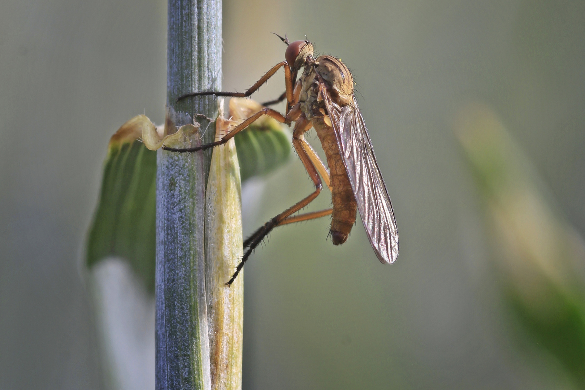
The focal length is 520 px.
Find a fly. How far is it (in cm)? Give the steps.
Location: (338, 147)
Endpoints: (277, 35), (384, 263)
Span in pixels = sqrt((384 - 277)^2 + (263 - 35)^2) = 252 px
Physical span: about 1.3 cm
Distance = focal length * physical span / span in pixels = 520 * 1.3 / 252 = 2.7 cm
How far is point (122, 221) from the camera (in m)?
0.021
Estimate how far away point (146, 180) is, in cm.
2.1
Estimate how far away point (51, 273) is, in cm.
2.5
